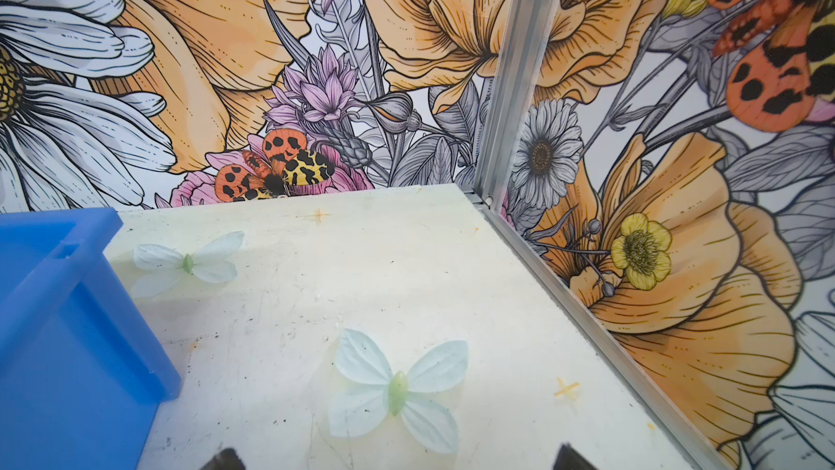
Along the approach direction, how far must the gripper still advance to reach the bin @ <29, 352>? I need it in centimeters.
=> 3.4 centimeters.
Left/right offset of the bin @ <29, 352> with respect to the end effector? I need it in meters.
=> Left: 0.138 meters.
